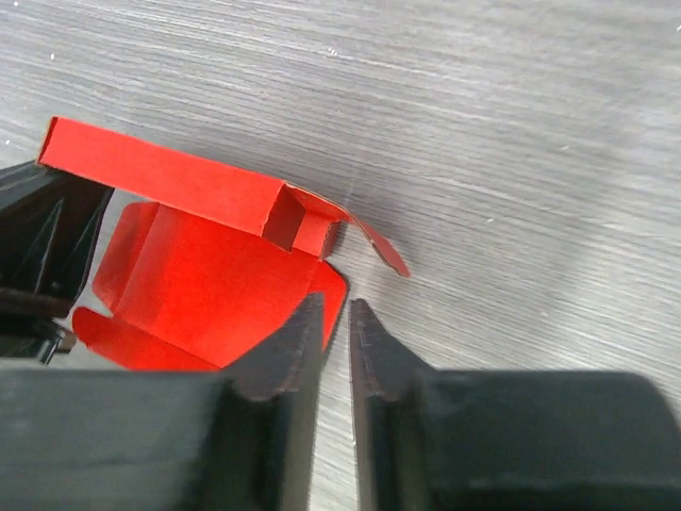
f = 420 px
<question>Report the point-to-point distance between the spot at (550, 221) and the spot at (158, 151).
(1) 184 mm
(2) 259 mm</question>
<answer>(1)</answer>
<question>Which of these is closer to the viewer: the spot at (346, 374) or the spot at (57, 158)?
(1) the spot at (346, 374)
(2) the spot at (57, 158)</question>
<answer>(2)</answer>
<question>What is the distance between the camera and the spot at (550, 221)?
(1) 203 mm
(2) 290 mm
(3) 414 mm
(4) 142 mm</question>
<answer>(1)</answer>
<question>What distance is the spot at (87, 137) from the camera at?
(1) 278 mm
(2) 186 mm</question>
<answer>(2)</answer>
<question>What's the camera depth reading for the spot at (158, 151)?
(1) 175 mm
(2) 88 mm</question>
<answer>(1)</answer>
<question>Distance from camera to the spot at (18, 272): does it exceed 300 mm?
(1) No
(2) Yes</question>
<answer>(1)</answer>
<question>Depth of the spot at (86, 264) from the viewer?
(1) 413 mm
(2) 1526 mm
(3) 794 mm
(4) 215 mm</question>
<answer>(4)</answer>
